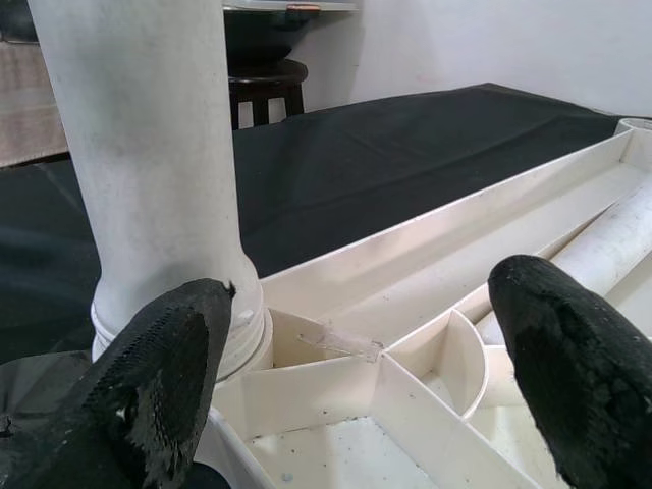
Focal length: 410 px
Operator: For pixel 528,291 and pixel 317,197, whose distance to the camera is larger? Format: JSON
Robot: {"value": "pixel 317,197"}
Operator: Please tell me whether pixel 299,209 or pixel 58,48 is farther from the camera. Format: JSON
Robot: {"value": "pixel 299,209"}
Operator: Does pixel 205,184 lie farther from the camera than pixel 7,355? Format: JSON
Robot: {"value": false}
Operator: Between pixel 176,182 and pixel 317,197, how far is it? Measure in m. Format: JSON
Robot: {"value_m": 0.248}
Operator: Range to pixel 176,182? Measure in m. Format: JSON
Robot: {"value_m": 0.116}
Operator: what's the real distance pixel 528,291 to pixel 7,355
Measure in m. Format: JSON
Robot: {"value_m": 0.216}
